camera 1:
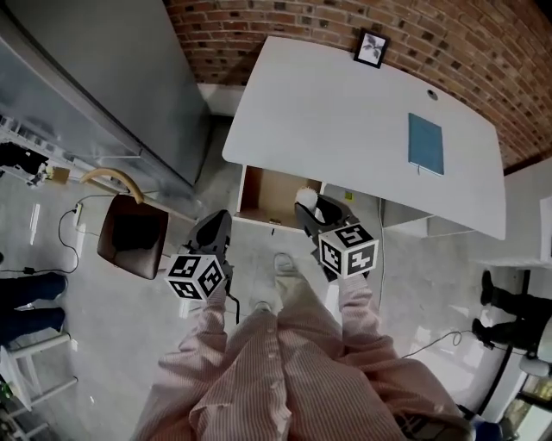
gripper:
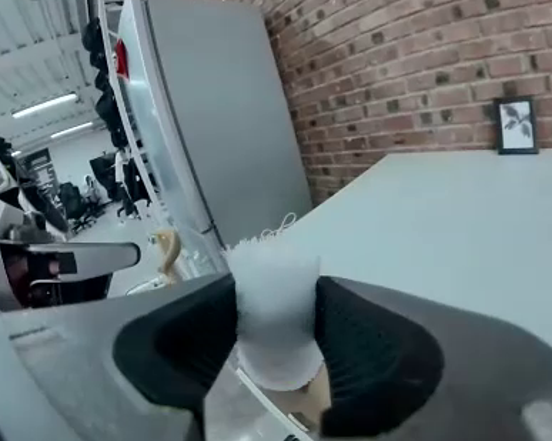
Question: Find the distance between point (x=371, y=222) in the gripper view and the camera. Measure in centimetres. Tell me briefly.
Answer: 37.9 centimeters.

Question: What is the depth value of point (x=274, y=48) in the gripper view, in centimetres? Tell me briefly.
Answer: Point (x=274, y=48) in the gripper view sits about 77.2 centimeters away.

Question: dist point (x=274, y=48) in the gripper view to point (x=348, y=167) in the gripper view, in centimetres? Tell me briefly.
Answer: Looks like 64.5 centimeters.

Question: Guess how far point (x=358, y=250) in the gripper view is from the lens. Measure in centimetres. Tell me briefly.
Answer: 33.0 centimeters, roughly.

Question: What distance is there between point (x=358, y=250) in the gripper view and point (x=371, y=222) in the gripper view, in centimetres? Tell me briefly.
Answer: Roughly 8.0 centimeters in a straight line.

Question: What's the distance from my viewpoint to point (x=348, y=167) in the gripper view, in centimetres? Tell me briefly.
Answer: 84.5 centimeters.

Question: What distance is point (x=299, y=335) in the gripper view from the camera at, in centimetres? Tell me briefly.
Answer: The camera is 10.2 centimeters from point (x=299, y=335) in the gripper view.

